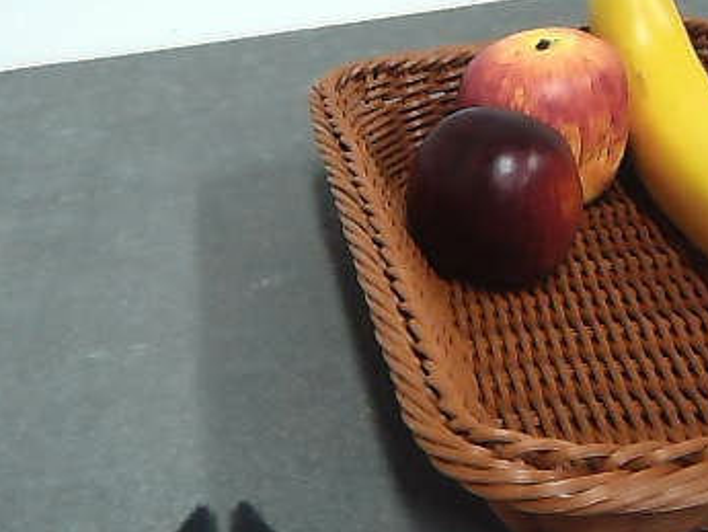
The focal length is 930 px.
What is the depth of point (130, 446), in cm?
32.8
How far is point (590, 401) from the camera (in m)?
0.300
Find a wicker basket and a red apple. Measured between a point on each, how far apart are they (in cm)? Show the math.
Wicker basket: at (645, 411), depth ≈ 29.3 cm
Red apple: at (563, 77), depth ≈ 36.7 cm
Offset in the image plane ≈ 12.3 cm
Depth offset = 36.7 − 29.3 = 7.4 cm
Distance = √(offset in the image plane² + depth offset²) = √(12.3² + 7.4²) = 14.4 cm
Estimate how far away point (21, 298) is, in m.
0.425
